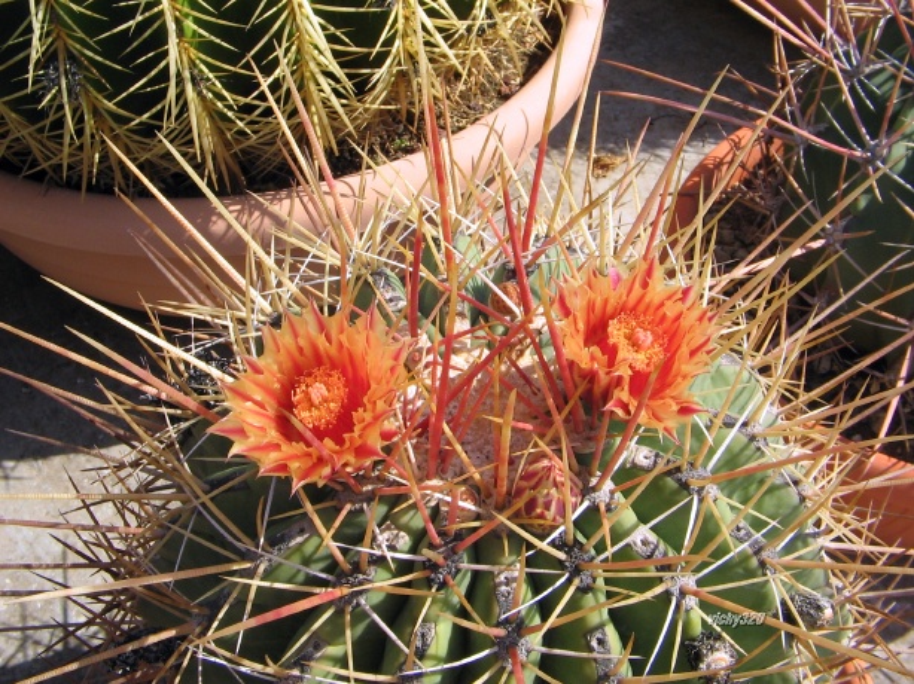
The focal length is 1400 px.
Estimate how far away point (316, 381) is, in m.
0.414
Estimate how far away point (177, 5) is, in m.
0.599
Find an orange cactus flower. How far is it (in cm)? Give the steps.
Location: (317, 397)
Endpoints: (247, 457), (389, 333)
Size in pixels = sqrt((389 - 247)**2 + (457 - 333)**2) = 189 px
Physical size ~ 5.5 cm
Depth = focal length * physical size / size in pixels = 1400 * 5.5 / 189 = 40.7 cm
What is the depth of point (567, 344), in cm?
42.3
